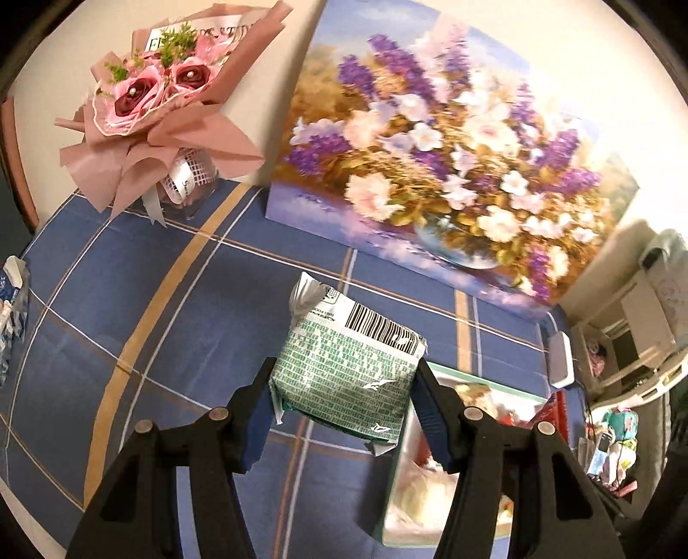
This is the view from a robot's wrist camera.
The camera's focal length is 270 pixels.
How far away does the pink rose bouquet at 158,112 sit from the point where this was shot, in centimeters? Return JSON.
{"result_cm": 17.6}

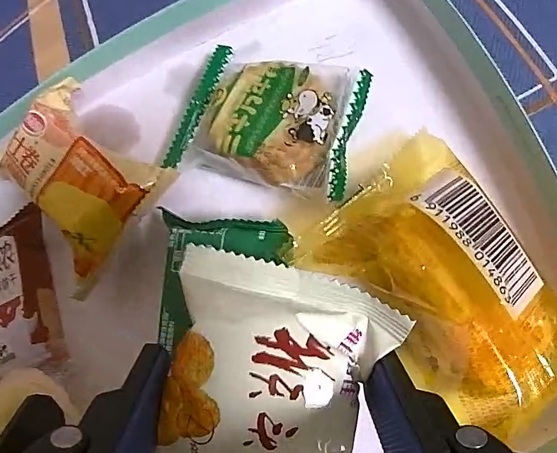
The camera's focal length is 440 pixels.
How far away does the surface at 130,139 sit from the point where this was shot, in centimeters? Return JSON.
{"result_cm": 20.5}

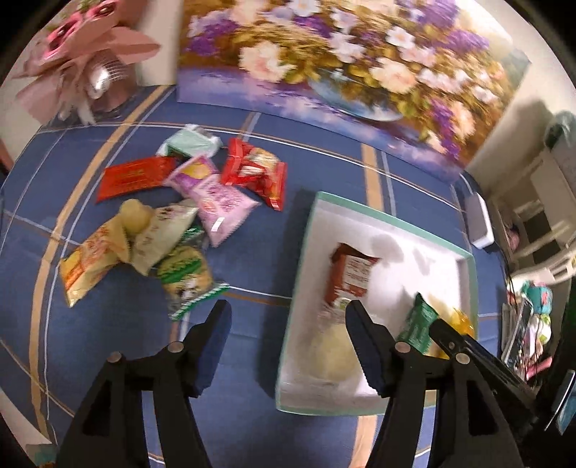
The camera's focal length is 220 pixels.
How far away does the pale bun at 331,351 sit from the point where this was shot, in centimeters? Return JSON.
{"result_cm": 20.8}

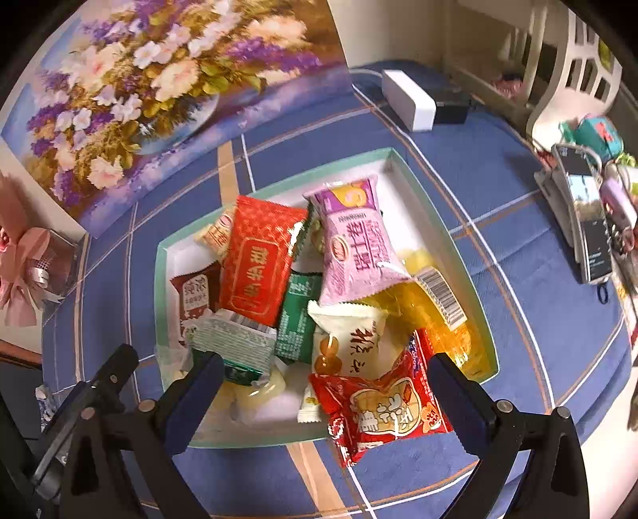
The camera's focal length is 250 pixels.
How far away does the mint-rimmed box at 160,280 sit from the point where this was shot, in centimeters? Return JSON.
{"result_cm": 24.1}

